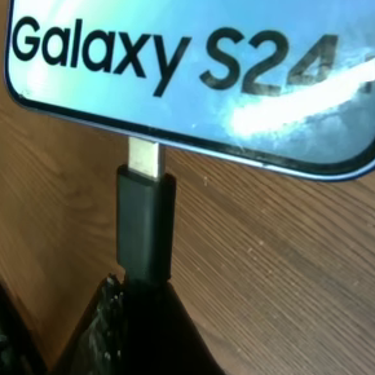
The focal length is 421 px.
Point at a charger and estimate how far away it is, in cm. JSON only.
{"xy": [143, 227], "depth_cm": 8.3}
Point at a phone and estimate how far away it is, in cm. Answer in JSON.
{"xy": [229, 5], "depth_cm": 5.9}
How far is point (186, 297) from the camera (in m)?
0.334
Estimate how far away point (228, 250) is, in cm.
31.0
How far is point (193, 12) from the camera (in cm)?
6.3
